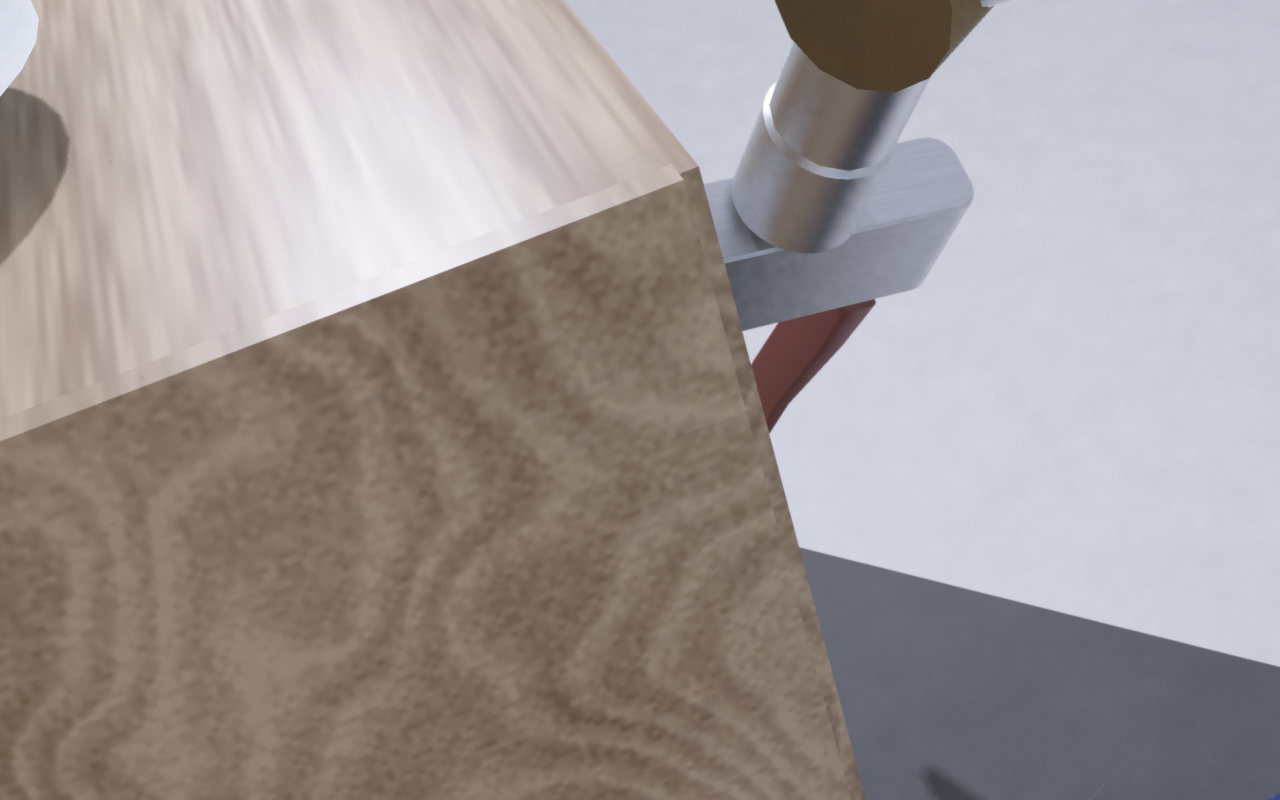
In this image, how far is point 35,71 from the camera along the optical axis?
388mm

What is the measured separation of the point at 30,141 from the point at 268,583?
0.117 metres

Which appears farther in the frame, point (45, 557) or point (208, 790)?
point (208, 790)

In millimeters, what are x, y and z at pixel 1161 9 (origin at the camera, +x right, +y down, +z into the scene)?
(783, -587, 2764)

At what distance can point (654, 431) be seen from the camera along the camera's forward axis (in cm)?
30.3

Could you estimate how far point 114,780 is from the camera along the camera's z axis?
0.307 meters

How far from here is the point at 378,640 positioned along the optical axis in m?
0.308

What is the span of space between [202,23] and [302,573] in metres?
0.145

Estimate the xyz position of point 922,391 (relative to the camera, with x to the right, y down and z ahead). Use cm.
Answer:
(33.2, -1.0, 216.3)

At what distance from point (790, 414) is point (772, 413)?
1.488m

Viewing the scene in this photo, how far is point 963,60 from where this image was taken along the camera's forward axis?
9.154ft

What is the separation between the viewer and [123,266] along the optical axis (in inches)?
12.03

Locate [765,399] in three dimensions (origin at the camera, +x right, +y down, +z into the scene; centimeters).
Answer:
(4.8, 0.0, 71.0)

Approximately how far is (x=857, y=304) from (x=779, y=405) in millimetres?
70

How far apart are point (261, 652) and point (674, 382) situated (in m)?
0.081

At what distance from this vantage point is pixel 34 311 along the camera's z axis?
301 millimetres

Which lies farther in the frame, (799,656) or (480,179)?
(799,656)

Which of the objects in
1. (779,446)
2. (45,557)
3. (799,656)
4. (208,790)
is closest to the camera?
(45,557)

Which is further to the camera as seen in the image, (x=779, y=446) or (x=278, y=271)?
(x=779, y=446)

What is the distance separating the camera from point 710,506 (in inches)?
12.39

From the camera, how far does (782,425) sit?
2.178 m

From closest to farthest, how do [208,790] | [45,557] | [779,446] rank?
[45,557] → [208,790] → [779,446]

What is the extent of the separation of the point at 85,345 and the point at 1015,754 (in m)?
0.527
